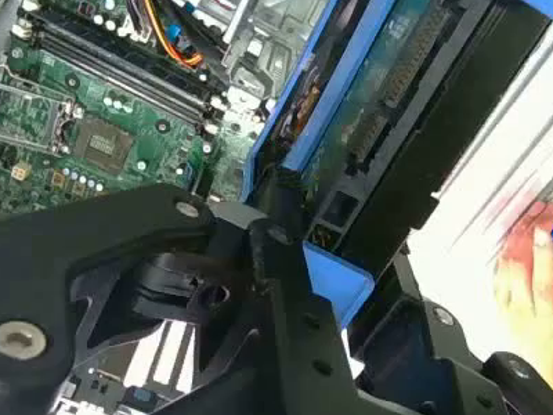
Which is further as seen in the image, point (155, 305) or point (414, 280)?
point (414, 280)

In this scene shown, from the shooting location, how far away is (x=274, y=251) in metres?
0.111

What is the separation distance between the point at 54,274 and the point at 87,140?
0.402 metres

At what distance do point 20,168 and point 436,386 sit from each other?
43.8cm

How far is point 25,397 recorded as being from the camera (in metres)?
0.061

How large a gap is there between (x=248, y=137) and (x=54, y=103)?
0.152 meters

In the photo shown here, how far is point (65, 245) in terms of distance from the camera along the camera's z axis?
8.3cm

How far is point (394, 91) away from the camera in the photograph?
0.114m

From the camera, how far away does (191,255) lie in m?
0.107

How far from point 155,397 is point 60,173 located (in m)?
0.200

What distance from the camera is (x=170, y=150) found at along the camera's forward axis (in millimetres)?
456

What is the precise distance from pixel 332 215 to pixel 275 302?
40 millimetres

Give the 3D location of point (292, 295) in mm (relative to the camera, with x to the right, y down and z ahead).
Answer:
(3, 15, 95)

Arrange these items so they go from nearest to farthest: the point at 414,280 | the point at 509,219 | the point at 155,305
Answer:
the point at 155,305
the point at 414,280
the point at 509,219

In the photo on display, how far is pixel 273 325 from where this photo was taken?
0.084 meters

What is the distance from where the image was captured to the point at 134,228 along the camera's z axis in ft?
0.312

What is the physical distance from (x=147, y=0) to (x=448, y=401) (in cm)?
32.9

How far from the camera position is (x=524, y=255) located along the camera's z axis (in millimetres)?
449

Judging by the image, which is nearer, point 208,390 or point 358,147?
point 208,390

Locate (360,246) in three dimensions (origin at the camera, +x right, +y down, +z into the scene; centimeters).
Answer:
(1.9, 0.9, 12.5)

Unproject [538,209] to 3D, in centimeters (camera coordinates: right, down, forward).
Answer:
(22.3, 0.2, 46.0)

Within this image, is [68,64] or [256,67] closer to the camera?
[256,67]

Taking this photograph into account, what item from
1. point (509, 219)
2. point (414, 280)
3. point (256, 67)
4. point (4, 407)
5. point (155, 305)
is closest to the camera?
point (4, 407)
